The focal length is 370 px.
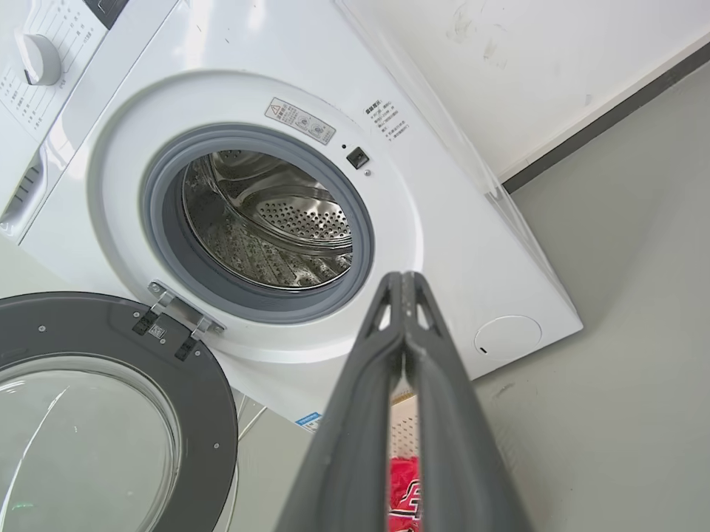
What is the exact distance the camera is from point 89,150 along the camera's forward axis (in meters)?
0.494

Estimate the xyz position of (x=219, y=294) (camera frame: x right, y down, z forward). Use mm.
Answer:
(-229, 48, 652)

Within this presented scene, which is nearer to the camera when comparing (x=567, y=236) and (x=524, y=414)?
(x=524, y=414)

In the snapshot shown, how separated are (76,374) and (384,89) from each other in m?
0.545

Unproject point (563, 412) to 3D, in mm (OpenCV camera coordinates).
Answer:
(329, 233, 542)

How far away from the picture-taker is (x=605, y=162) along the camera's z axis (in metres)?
0.845

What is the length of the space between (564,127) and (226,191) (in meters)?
0.908

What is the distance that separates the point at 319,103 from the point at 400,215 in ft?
0.573

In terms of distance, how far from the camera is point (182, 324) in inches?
25.44

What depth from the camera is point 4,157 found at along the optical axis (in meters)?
0.521

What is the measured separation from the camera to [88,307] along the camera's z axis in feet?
1.858

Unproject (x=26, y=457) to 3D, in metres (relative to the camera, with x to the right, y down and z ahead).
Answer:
(-0.416, 0.243, 0.493)

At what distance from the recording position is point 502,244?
1.617 ft

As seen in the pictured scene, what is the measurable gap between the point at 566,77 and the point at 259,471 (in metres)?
1.365

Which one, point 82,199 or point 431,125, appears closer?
point 431,125

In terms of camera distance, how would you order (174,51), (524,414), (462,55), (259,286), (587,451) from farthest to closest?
(462,55)
(259,286)
(524,414)
(587,451)
(174,51)

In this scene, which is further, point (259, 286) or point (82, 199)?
point (259, 286)

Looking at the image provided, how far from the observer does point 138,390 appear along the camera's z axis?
1.871 feet

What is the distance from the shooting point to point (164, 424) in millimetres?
583

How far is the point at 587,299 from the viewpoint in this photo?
63.8cm

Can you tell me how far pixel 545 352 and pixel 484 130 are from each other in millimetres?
642

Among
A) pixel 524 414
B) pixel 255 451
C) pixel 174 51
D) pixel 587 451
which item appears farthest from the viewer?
pixel 255 451

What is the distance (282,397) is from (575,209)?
2.577ft
